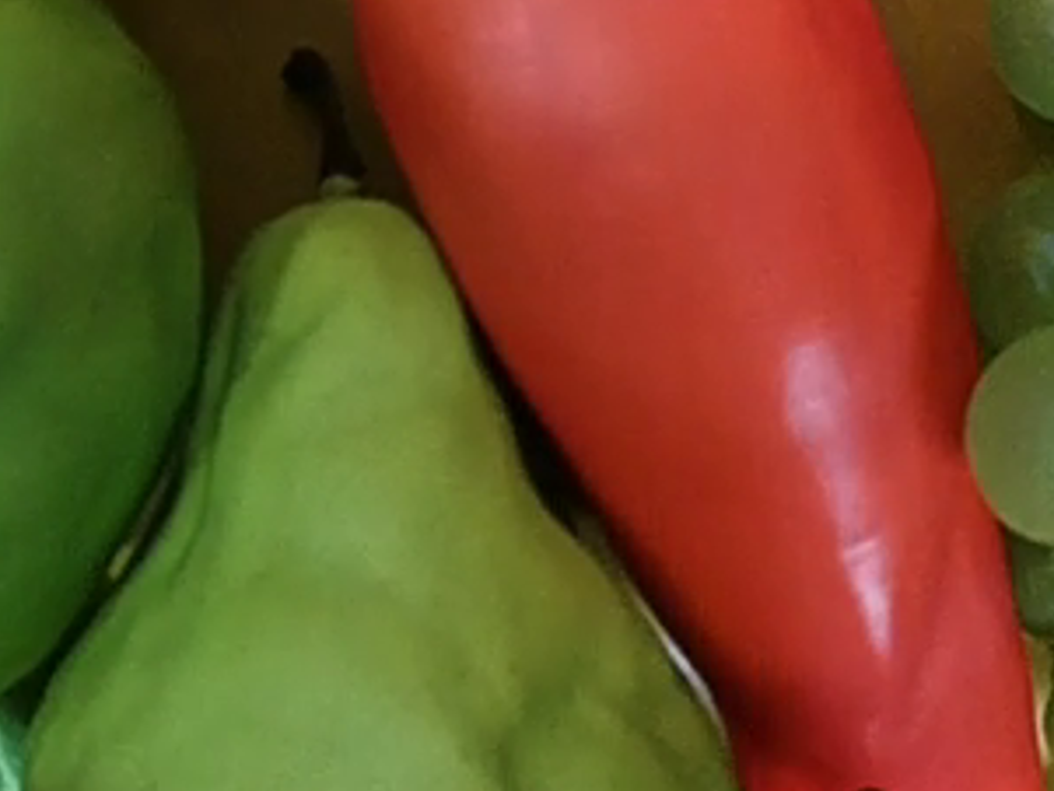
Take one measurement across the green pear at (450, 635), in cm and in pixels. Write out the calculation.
True size ≈ 4.8 cm
Edges: (85, 635), (656, 635)
Apparent size = 656 - 85 = 571 px
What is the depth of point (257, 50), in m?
0.13
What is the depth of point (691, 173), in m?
0.09
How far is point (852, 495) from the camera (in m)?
0.09
